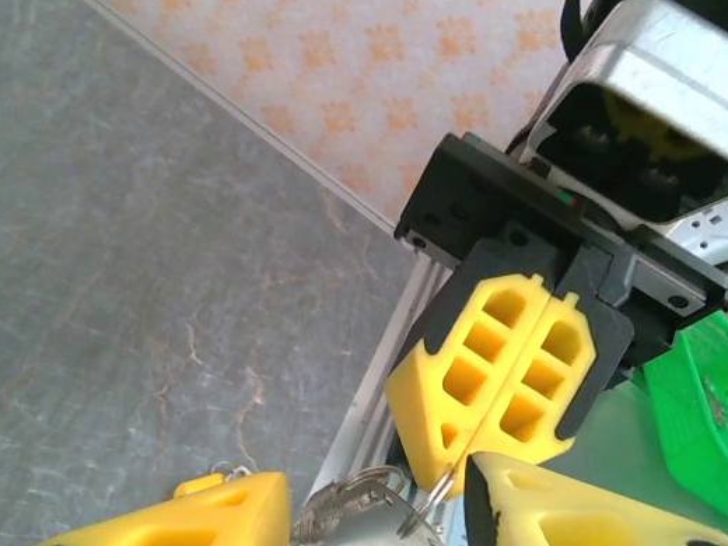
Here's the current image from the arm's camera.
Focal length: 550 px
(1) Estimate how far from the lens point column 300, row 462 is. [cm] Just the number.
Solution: 44.9
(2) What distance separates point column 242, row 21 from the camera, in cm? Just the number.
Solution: 75.9
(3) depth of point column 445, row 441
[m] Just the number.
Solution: 0.147
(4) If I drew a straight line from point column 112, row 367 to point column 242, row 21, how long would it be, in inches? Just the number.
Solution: 21.3
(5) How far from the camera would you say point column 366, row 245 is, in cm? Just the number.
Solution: 68.9
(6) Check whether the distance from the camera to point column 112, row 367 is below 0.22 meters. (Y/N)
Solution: N.
